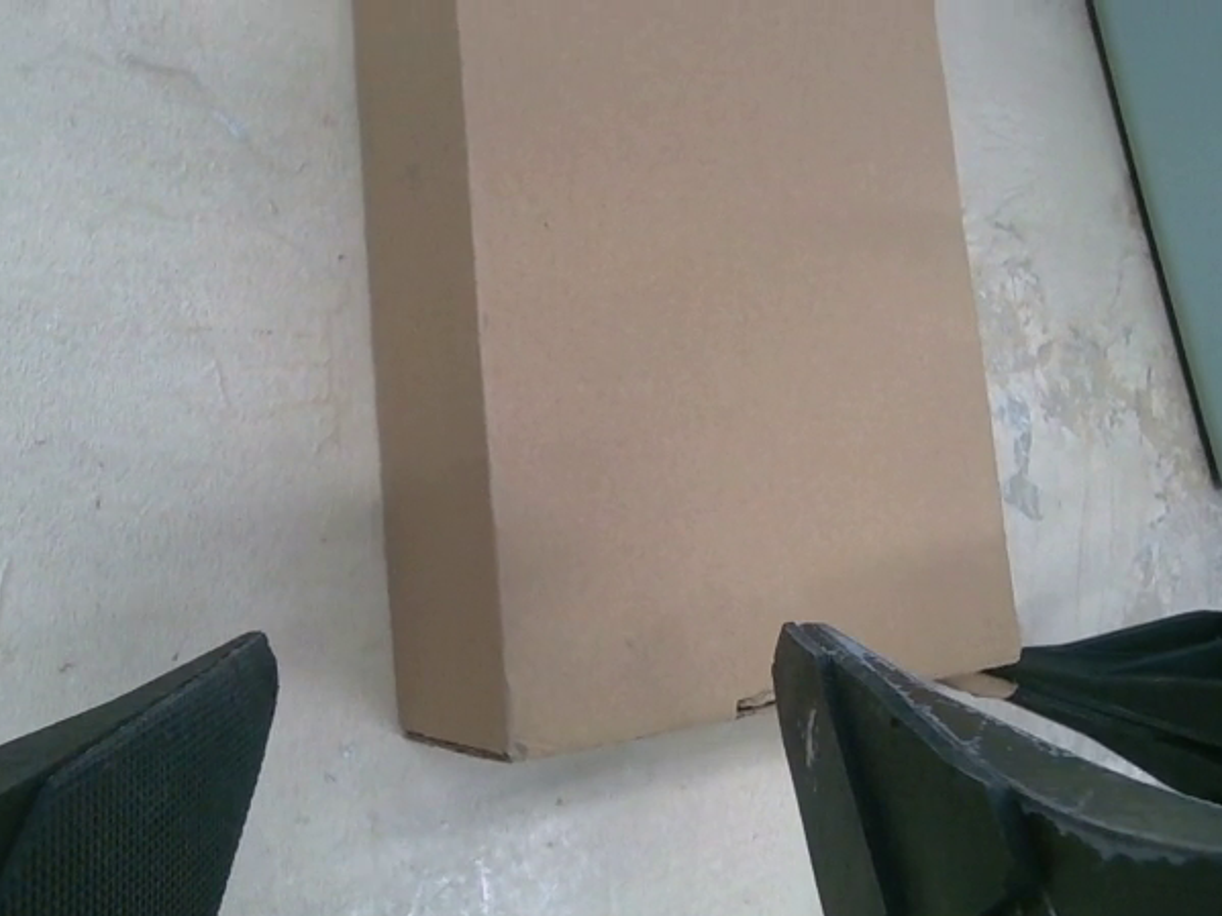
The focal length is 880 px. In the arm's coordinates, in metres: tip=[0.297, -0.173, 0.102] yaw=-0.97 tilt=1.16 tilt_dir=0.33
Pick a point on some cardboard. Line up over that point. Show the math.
Cardboard: at (682, 376)
Going straight down, the gripper lands at: (364, 663)
Gap right in the image ≈ 0.054 m
Gap up in the image ≈ 0.067 m
Image right, in the arm's axes = (cos(yaw), sin(yaw)) = (cos(-0.97), sin(-0.97)) = (0.565, -0.825)
Image up, in the arm's axes = (-sin(yaw), cos(yaw)) = (0.825, 0.565)
Move = gap right * image right + gap up * image up = 0.054 * (0.565, -0.825) + 0.067 * (0.825, 0.565) = (0.086, -0.007) m
Target = tip + move = (0.297, -0.173) + (0.086, -0.007) = (0.383, -0.180) m
Length of the move = sqrt(0.086^2 + (-0.007)^2) = 0.086 m
Lined up to begin with (within 0.02 m)? 0.086 >= 0.02, so no
